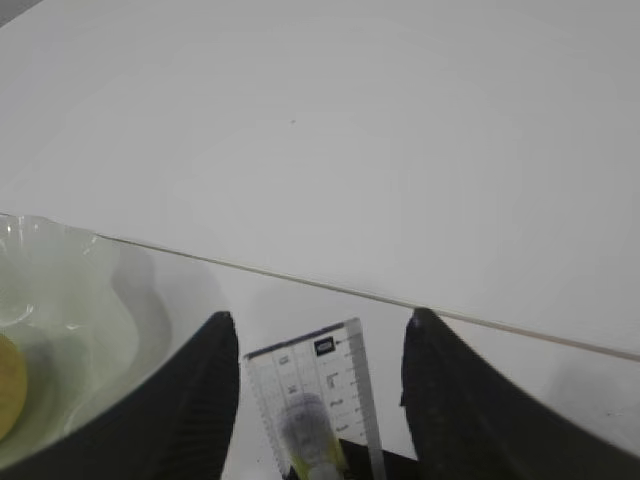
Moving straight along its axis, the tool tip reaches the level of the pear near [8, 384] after 11.3 centimetres.
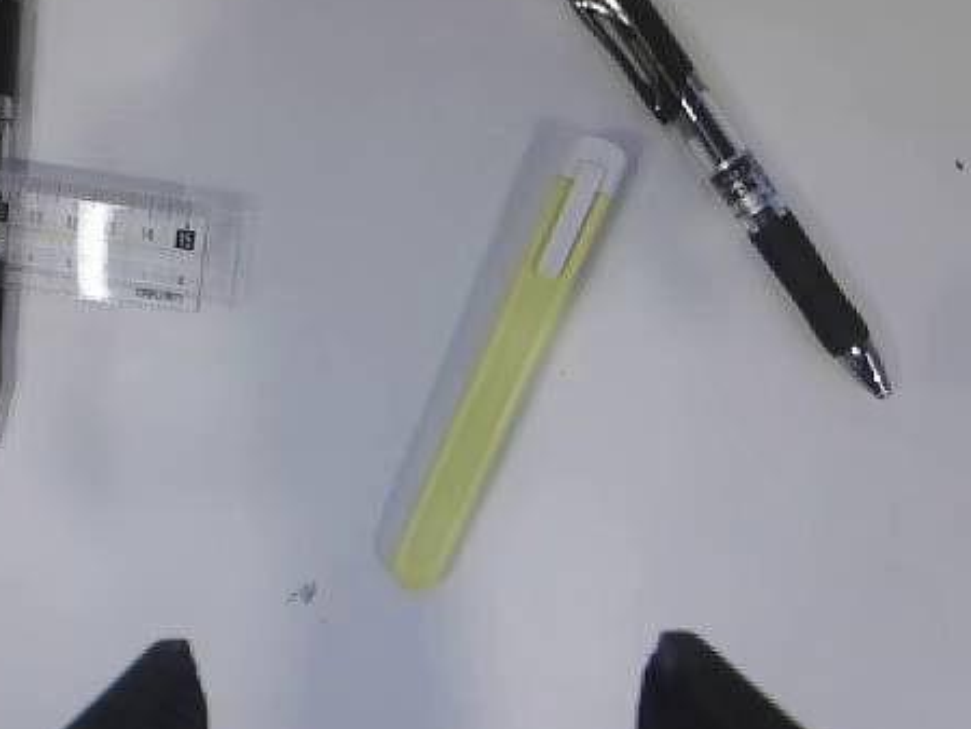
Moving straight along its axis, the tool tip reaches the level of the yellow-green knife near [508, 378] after 16.1 centimetres.
